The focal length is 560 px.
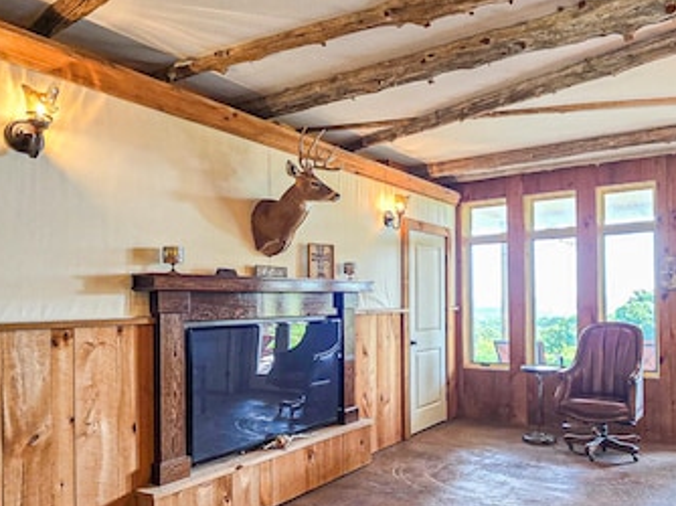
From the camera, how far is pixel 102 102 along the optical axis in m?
3.27

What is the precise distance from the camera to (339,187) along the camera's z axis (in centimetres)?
484

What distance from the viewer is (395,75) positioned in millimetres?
3401

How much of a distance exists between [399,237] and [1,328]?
11.3 feet

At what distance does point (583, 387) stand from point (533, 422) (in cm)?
103

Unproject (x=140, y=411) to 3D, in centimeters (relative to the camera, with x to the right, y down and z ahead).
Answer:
(-106, 90, 330)

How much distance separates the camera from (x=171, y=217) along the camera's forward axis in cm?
355

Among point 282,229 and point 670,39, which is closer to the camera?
point 670,39

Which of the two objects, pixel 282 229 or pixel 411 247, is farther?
pixel 411 247

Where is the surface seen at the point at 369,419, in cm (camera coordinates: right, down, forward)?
(29, 143, 473)

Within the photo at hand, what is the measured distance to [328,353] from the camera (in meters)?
4.51

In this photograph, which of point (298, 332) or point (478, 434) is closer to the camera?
point (298, 332)

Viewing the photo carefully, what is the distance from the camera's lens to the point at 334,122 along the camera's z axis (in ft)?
15.2

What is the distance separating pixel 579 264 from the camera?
558 centimetres

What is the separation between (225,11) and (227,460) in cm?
258

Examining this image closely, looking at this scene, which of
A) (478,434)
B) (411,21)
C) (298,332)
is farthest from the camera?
(478,434)

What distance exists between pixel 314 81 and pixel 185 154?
36.6 inches

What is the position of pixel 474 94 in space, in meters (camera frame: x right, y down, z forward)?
(1.00, -1.13, 4.00)

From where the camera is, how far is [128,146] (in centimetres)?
337

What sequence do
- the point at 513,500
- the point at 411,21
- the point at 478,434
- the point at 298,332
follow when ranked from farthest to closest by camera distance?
the point at 478,434
the point at 298,332
the point at 513,500
the point at 411,21

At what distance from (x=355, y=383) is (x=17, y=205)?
2.79 meters

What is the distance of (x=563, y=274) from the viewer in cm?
575

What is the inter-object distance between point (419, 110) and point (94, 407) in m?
2.94
